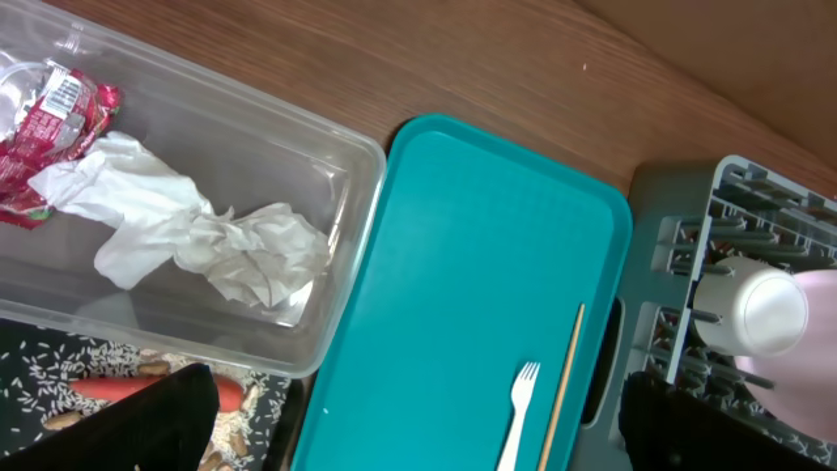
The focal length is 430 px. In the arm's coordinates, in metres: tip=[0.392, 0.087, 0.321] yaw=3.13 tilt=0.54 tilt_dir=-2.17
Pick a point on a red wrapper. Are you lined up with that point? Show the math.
Red wrapper: pixel (54, 124)
Where the gripper would land: (312, 270)
Error right in the picture ≈ -0.178 m
Error up in the picture ≈ 0.107 m
Picture right, in the arm's axes = (cos(yaw), sin(yaw)) = (cos(3.13), sin(3.13)) = (-1.000, 0.012)
Picture up, in the arm's axes = (-sin(yaw), cos(yaw)) = (-0.012, -1.000)
Move = error right * picture right + error up * picture up = -0.178 * (-1.000, 0.012) + 0.107 * (-0.012, -1.000) = (0.177, -0.109) m
Goal = tip + move = (0.392, 0.087) + (0.177, -0.109) = (0.569, -0.022) m
Distance to move = sqrt(0.177^2 + (-0.109)^2) = 0.208 m
Lined up (within 0.02 m)? 0.208 >= 0.02, so no
